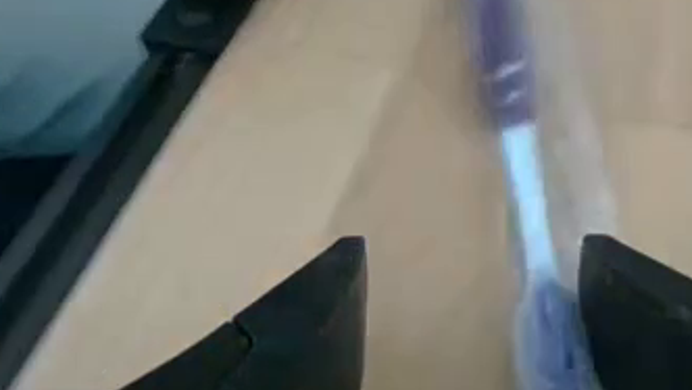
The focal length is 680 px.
Of the spot at pixel x=255, y=366 and the spot at pixel x=399, y=205, which lies nearer to the camera?
Answer:
spot at pixel x=255, y=366
What's the camera depth reading for the spot at pixel x=640, y=42? [centimeters] Leave out the unit.
Answer:
14.2
How far from the camera would you say the spot at pixel x=276, y=230 is? [centimeters] Leave out the unit.
Answer:
13.4
Let me check the distance from the spot at pixel x=276, y=230 to the spot at pixel x=399, y=205. [centimeters] Leave out the unit.
Answer:
2.5
Report the point-to-point distance between the spot at pixel x=640, y=42 and the spot at pixel x=151, y=307. [centimeters] Leave out the unit.
Answer:
11.6
I'd like the distance from the camera to the spot at pixel x=551, y=309. [centimeters] Leave out the unit.
Answer:
11.4
What's the camera's distance to the spot at pixel x=595, y=128? [centimeters] Leave out the unit.
Answer:
13.2
